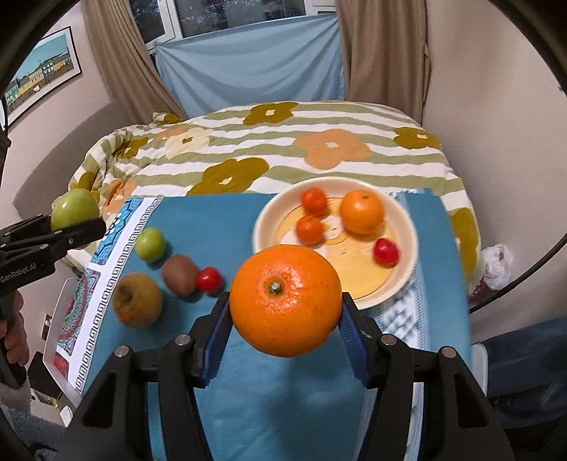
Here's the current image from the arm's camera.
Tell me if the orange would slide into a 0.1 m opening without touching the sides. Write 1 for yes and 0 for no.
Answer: 1
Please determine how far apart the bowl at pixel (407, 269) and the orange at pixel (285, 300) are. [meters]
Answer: 0.180 m
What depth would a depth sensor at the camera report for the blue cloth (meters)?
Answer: 0.172 m
